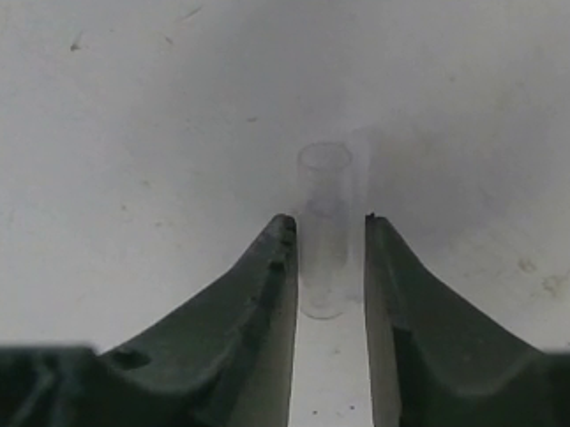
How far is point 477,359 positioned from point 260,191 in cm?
8.3

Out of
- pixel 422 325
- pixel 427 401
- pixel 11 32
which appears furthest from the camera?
pixel 11 32

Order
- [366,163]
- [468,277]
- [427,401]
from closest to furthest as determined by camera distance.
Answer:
[427,401] < [366,163] < [468,277]

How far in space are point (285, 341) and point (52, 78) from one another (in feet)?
0.208

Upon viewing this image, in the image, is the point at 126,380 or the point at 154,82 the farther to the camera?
the point at 154,82

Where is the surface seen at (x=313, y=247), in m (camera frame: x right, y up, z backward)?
(0.007, -0.008, -0.162)

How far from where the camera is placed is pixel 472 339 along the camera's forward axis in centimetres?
8.1

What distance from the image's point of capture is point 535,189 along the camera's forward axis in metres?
0.162

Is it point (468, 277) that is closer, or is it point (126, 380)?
point (126, 380)

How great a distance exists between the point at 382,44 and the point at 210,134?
0.039 m

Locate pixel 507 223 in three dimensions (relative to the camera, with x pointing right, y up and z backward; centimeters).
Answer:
(5.5, -0.2, -16.7)

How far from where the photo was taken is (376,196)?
15.6 centimetres

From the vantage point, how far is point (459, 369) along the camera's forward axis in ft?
0.230

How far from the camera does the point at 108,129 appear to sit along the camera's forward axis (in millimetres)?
135

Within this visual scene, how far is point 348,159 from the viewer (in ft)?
0.486

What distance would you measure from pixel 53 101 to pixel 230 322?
65 mm

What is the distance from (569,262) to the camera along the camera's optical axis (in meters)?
0.180

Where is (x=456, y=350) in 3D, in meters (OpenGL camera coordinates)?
(0.019, -0.015, -0.077)

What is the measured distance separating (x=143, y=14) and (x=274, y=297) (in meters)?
0.058

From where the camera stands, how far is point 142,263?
0.514 feet

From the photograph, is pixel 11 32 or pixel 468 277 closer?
pixel 11 32

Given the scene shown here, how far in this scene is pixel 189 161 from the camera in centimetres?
14.2
